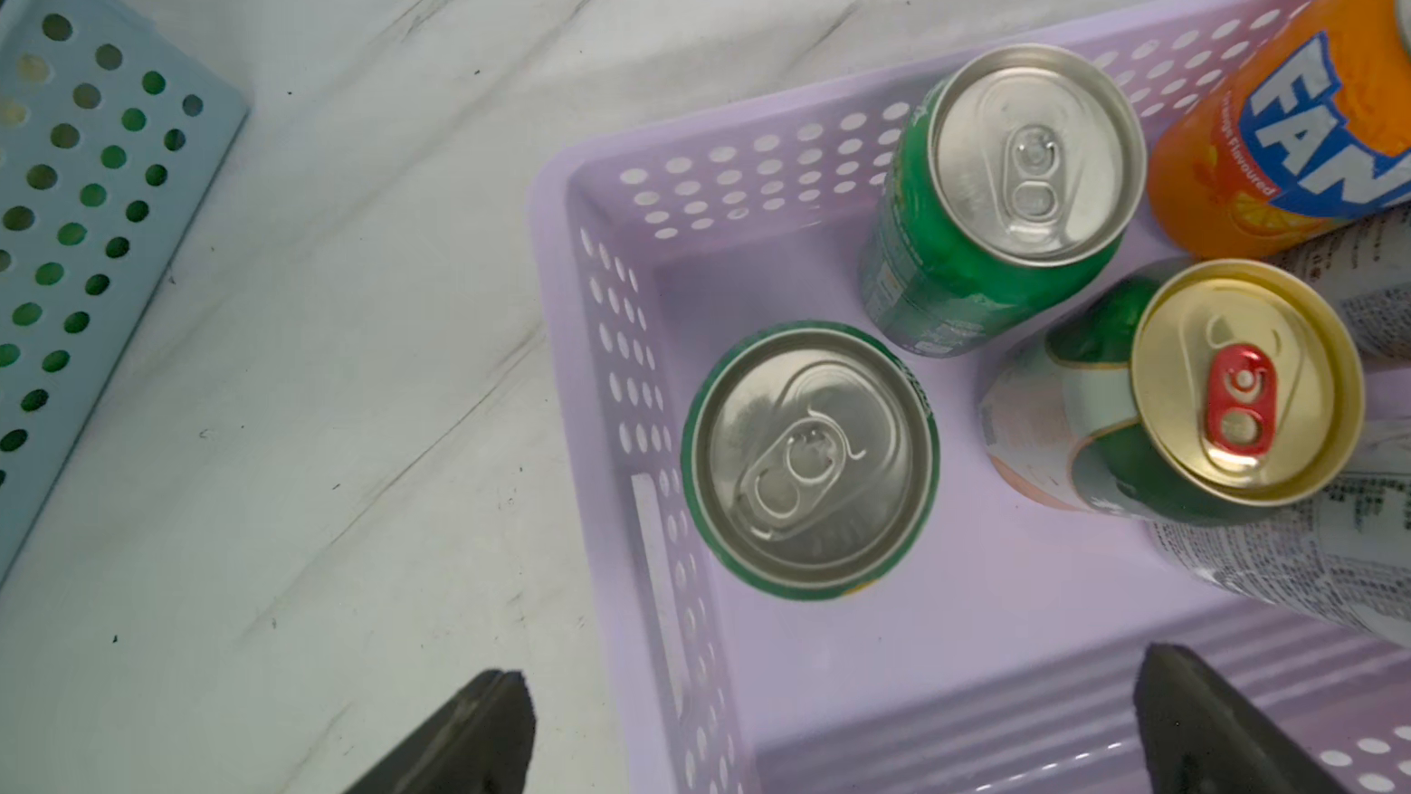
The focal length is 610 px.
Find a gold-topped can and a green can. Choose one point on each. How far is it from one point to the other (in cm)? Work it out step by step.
Gold-topped can: at (1181, 407), depth ≈ 14.0 cm
Green can: at (1006, 208), depth ≈ 14.5 cm
Offset in the image plane ≈ 5.8 cm
Depth offset = 14.5 - 14.0 = 0.5 cm
Straight-line distance = √(offset in the image plane² + depth offset²) = √(5.8² + 0.5²) = 5.8 cm
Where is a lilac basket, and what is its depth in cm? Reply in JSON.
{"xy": [898, 732], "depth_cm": 23.1}
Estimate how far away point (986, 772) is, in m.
0.230
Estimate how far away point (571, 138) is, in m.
0.265
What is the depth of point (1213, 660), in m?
0.237
